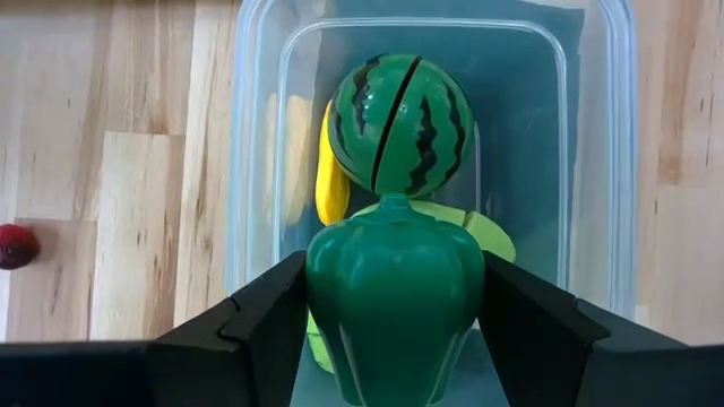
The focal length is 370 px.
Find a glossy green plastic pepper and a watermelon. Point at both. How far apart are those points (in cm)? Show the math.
Glossy green plastic pepper: pixel (396, 269), depth ≈ 8.3 cm
Watermelon: pixel (401, 130), depth ≈ 13.4 cm
Gap across the image ≈ 4.3 cm
Depth gap = 13.4 − 8.3 = 5.1 cm
Straight-line distance = √(gap across the image² + depth gap²) = √(4.3² + 5.1²) = 6.7 cm
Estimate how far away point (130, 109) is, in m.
0.201
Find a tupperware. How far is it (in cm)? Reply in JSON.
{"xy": [536, 55], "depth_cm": 14.3}
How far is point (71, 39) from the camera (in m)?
0.201
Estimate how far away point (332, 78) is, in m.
0.171
